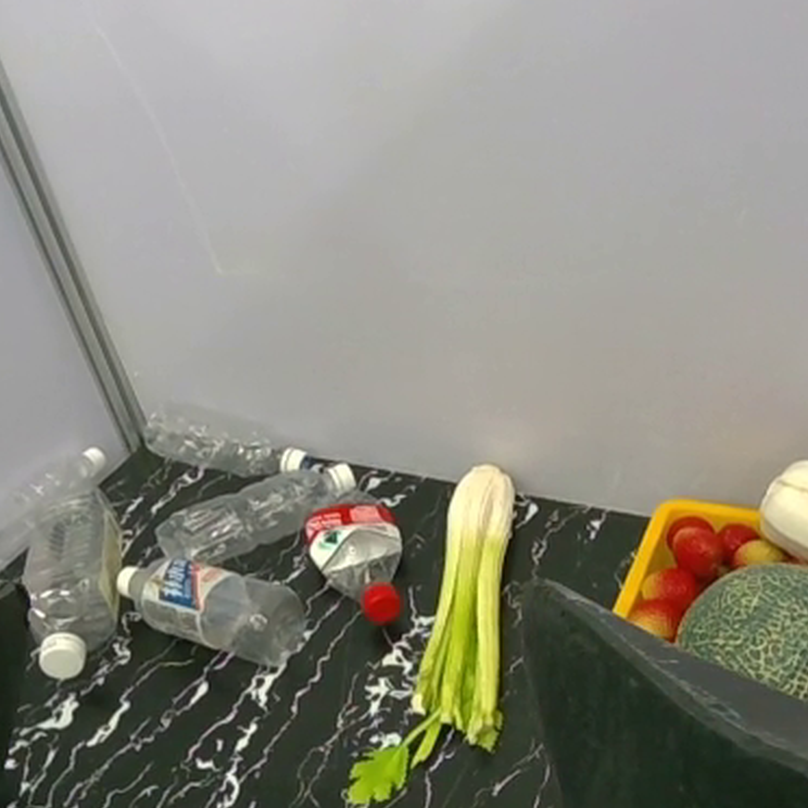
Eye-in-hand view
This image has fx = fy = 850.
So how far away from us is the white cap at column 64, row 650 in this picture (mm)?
761mm
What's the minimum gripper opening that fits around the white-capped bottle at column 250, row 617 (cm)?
6.6cm
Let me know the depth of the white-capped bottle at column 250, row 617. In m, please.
0.731m
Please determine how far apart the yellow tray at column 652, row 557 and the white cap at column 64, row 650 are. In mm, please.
504mm
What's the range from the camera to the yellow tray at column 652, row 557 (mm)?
666mm
